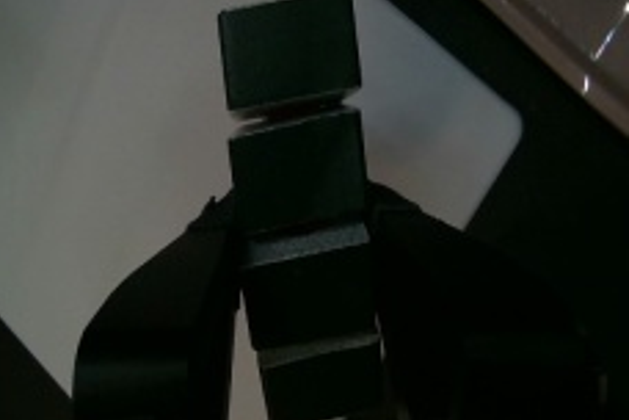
Width of the sushi roll please. Measure in cm.
=> 3.3 centimetres
How far away from the viewer does the sushi roll sit (cm)?
=> 10.6 centimetres
